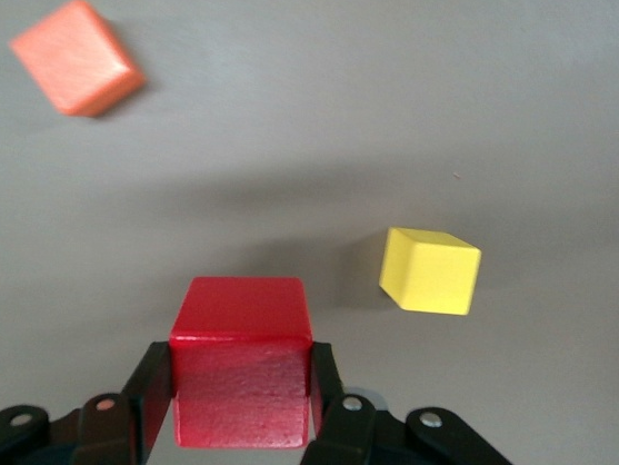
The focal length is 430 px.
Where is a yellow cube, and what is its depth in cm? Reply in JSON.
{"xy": [430, 267], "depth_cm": 28.5}
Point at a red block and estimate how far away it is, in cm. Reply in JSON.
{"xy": [242, 336], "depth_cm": 15.0}
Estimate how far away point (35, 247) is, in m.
0.311
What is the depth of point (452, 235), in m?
0.340
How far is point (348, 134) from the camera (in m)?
0.315
